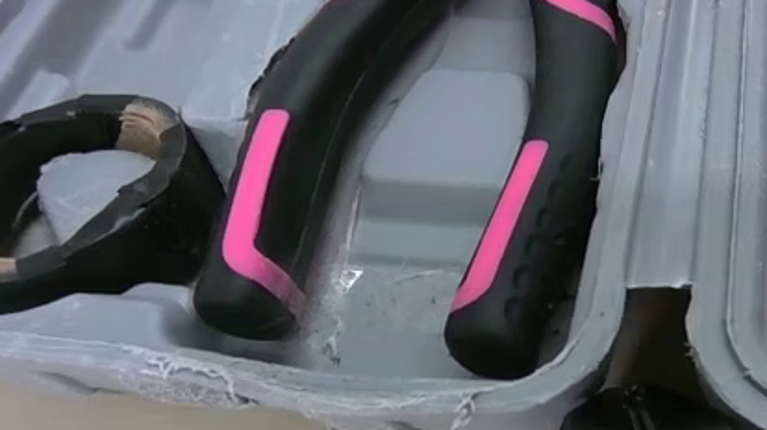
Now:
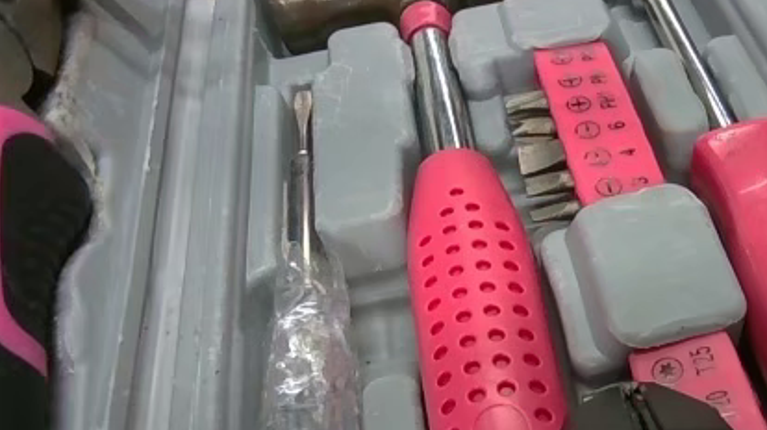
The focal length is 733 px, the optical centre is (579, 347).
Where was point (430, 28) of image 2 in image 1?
out of view
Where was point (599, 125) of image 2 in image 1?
out of view
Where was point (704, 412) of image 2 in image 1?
on the gripper
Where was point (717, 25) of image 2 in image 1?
out of view
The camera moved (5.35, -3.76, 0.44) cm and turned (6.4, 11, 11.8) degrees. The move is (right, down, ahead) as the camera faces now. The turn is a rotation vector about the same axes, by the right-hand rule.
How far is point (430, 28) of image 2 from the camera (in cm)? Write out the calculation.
Match in image 1: out of view, so can't triangulate
Estimated depth ~ 16.4 cm
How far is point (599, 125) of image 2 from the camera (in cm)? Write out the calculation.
Match in image 1: out of view, so can't triangulate
Estimated depth ~ 14.1 cm
